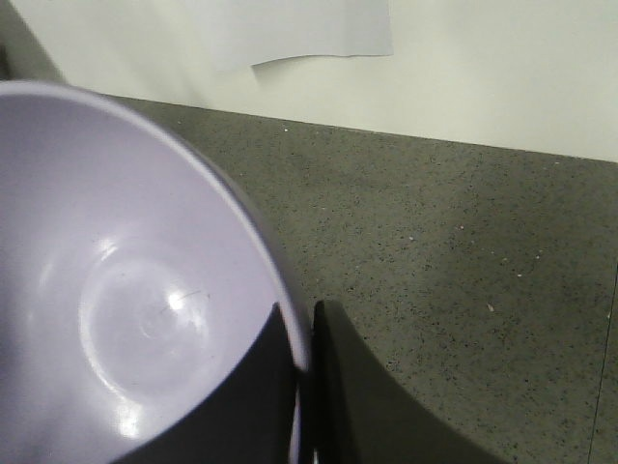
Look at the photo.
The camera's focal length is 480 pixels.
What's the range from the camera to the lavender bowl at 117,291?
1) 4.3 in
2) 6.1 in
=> 2)
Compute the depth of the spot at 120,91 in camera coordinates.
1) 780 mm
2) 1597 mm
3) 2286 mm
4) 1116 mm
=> 1)
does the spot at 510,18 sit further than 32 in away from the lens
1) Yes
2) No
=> 2)
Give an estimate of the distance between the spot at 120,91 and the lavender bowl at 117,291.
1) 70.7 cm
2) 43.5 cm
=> 1)
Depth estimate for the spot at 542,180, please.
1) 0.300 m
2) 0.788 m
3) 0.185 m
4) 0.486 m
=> 4)
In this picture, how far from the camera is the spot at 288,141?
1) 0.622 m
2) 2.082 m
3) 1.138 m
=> 1)
